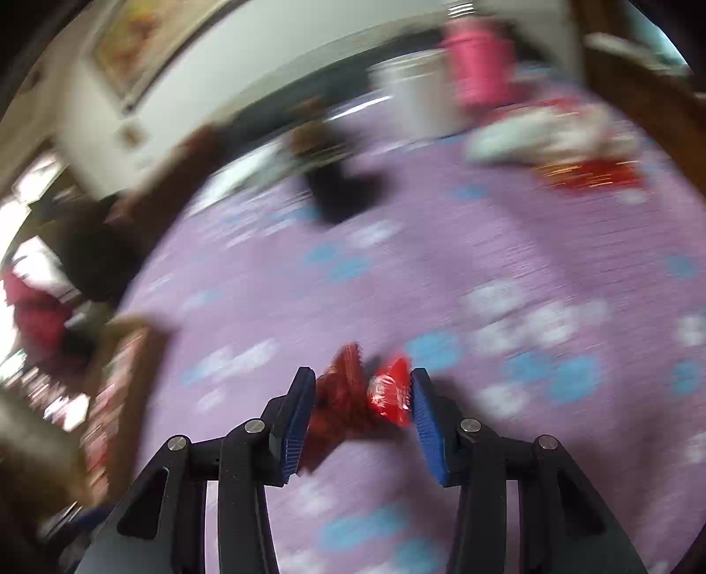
Measured from the camera, the small red snack at 391,393 is 4.3 inches away.
Along the camera's viewing axis, the surface at 451,311 is 5.7 inches out.
The surface at 253,294 sits 8.9 inches from the camera.
The surface at 278,492 is at a depth of 4.9 inches.
The real-world distance between the surface at 451,311 and the small red snack at 391,393 is approximately 2.5 inches.
The 3D distance between the surface at 235,188 and the surface at 278,492 comes to 18.6 inches.
In camera coordinates, the surface at 174,352 has a depth of 9.4 inches.
